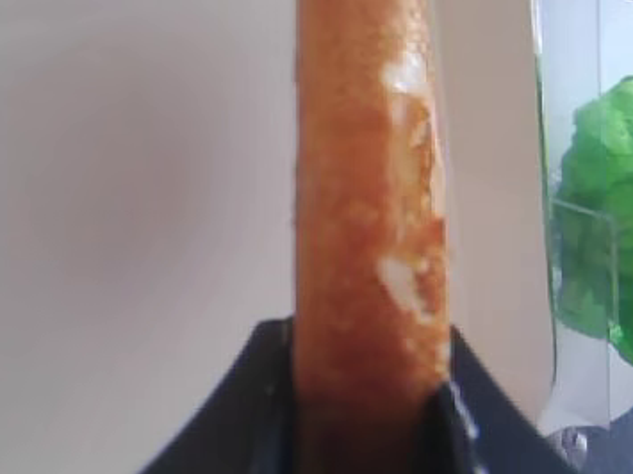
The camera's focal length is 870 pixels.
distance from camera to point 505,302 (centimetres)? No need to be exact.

26 cm

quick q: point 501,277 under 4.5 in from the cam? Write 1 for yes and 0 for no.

0

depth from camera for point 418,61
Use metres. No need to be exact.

0.10 m

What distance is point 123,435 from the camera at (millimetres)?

199 mm

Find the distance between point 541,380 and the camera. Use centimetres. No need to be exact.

26 cm

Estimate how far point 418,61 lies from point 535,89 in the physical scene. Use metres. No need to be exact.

0.13 m

